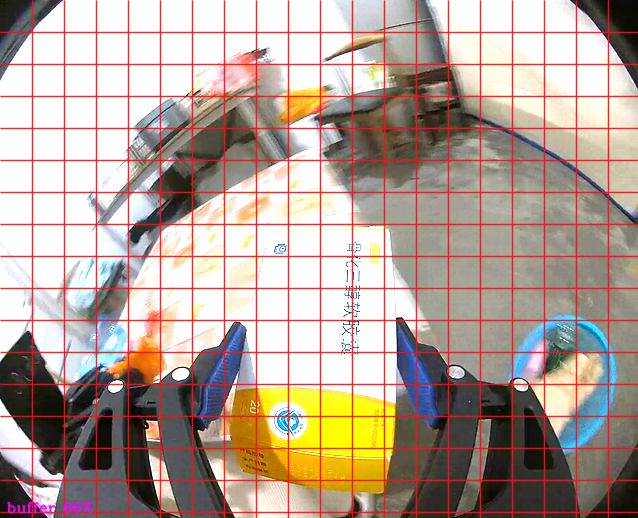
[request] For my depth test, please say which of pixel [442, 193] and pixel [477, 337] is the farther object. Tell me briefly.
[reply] That's pixel [442, 193].
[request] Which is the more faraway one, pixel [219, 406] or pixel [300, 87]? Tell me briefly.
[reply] Pixel [300, 87], it's more distant.
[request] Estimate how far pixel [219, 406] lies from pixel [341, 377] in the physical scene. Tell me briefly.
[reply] It's about 2.0 inches.
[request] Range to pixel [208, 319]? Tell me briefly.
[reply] The camera is 11.8 inches from pixel [208, 319].
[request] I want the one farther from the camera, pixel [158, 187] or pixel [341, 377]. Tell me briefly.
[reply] Pixel [158, 187], I'd say.
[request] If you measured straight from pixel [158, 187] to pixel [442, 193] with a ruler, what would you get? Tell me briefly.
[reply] The distance is about 77.8 inches.
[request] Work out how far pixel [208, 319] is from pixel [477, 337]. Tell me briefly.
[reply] Close to 24.8 inches.
